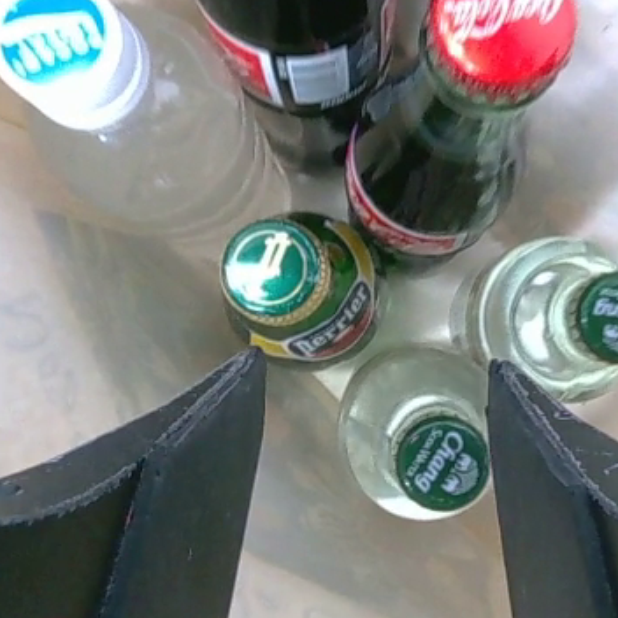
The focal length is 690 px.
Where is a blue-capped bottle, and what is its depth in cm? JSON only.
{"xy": [143, 123], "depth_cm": 18.4}
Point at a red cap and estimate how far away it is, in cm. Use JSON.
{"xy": [501, 18], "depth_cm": 12.1}
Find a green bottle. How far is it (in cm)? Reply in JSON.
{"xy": [302, 281], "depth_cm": 17.4}
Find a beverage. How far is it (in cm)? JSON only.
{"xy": [559, 311], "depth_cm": 21.2}
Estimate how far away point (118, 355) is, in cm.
22.1
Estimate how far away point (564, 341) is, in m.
0.207
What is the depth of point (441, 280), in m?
0.361
